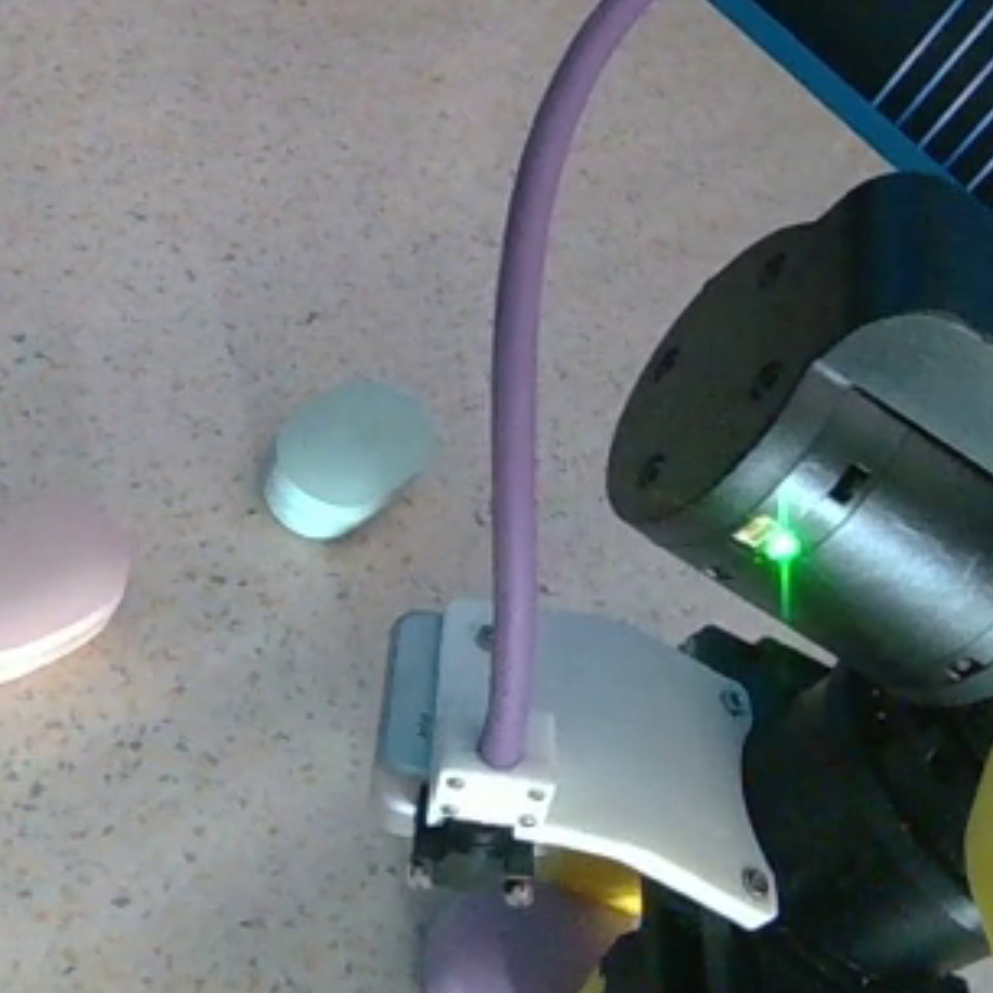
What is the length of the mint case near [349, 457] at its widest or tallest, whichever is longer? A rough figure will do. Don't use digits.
sixty-two millimetres
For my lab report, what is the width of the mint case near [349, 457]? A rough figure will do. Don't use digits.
forty-two millimetres
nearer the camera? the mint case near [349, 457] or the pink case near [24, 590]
the pink case
